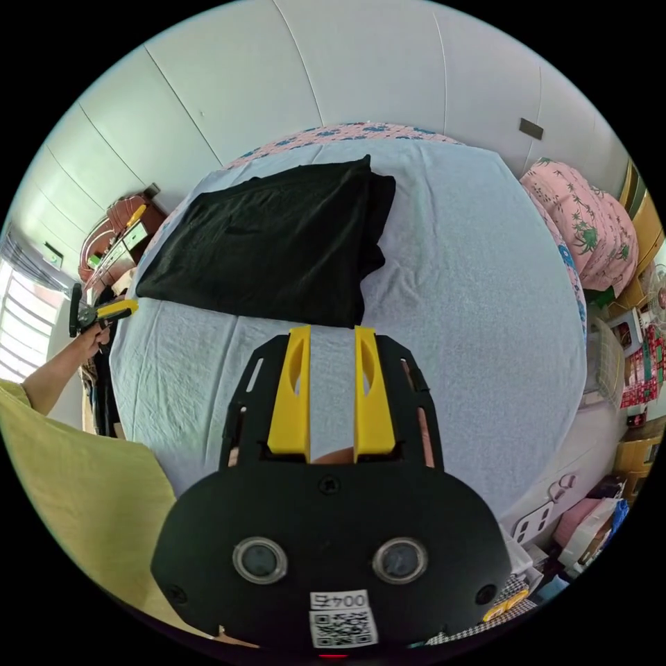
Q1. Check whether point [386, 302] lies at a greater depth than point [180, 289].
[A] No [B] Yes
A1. A

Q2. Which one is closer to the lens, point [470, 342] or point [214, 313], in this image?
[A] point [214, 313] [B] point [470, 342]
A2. B

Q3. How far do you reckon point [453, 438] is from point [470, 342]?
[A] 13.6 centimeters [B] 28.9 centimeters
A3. A

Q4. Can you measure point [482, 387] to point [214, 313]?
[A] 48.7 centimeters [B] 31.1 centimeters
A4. A

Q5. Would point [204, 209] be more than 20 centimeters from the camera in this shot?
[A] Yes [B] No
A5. A

